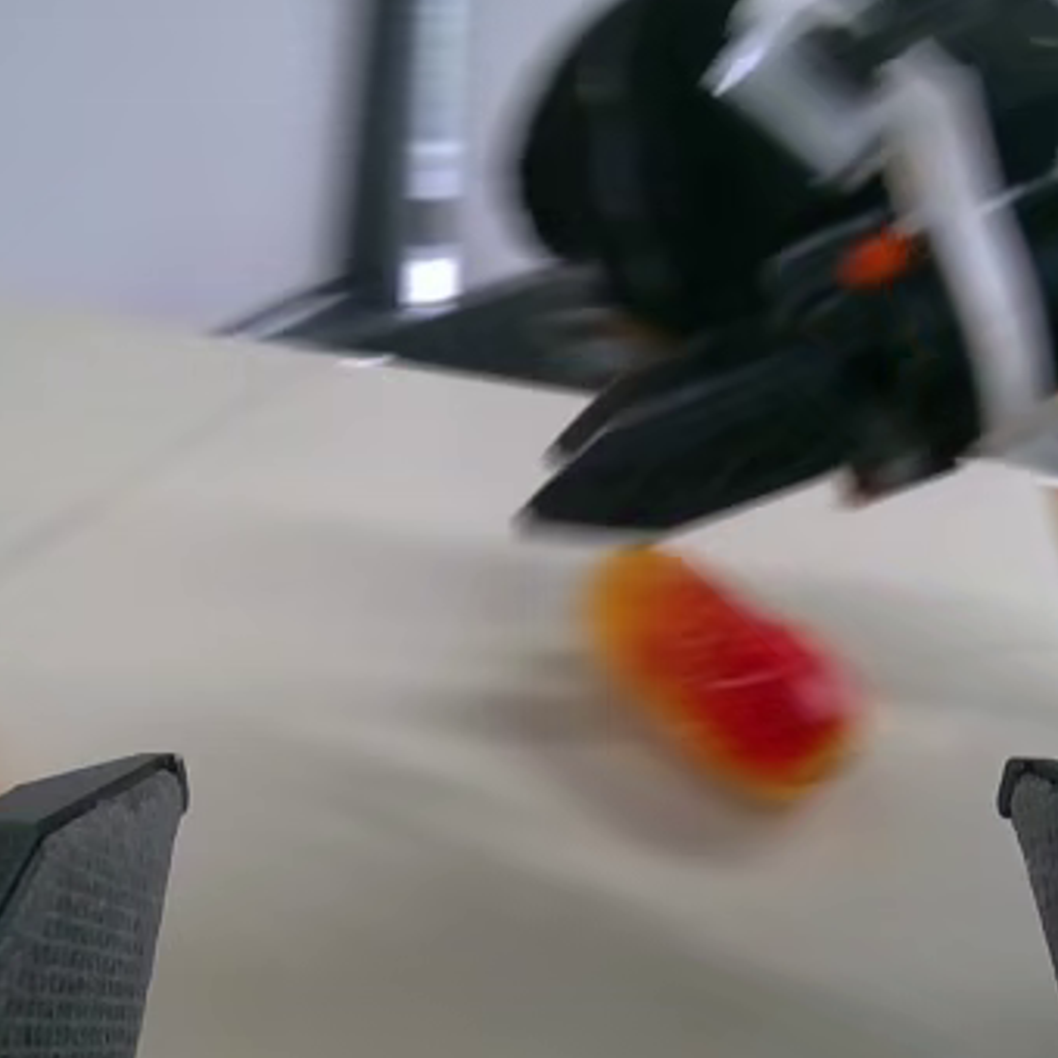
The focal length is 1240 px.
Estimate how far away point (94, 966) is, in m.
0.081
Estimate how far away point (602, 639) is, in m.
0.383
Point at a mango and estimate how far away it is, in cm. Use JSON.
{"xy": [723, 673], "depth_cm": 33.1}
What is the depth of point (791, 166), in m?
0.248
